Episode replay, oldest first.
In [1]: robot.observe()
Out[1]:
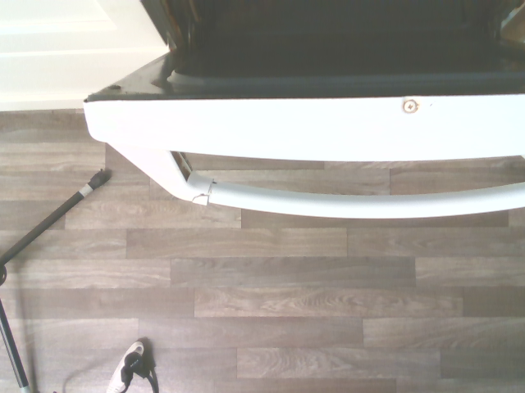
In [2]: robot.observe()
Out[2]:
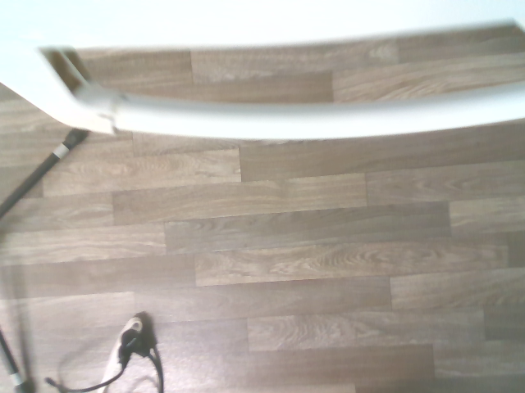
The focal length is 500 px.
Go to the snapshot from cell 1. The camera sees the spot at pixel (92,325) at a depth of 40.3 inches.
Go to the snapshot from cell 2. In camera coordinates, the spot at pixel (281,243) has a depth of 34.8 inches.
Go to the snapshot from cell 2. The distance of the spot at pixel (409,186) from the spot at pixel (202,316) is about 17.1 inches.
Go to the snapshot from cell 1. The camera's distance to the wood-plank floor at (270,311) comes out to 40.0 inches.
